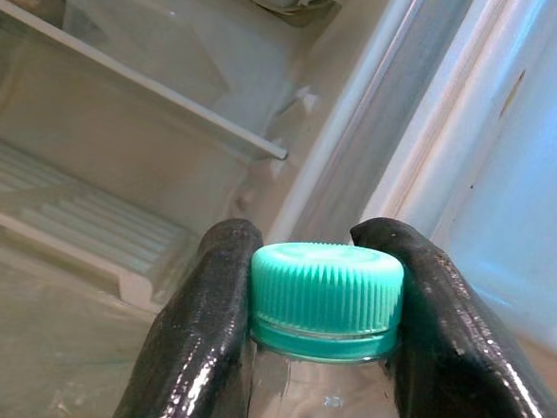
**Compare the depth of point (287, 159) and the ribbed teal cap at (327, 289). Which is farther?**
Point (287, 159) is the more distant one.

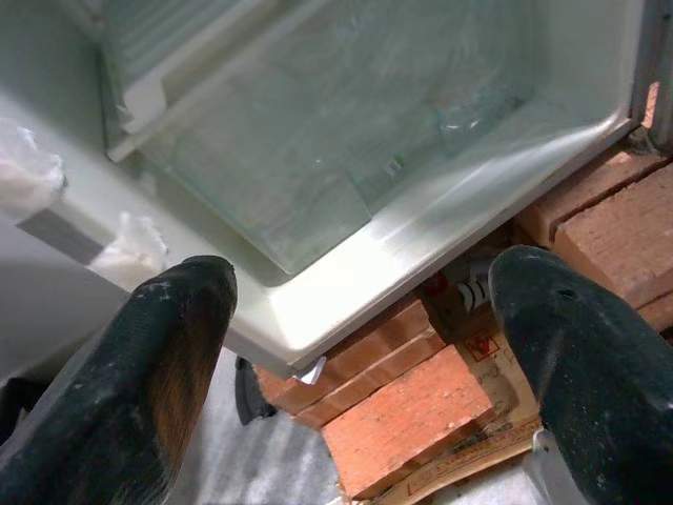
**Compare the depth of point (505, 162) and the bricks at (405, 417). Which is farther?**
The bricks at (405, 417) is the more distant one.

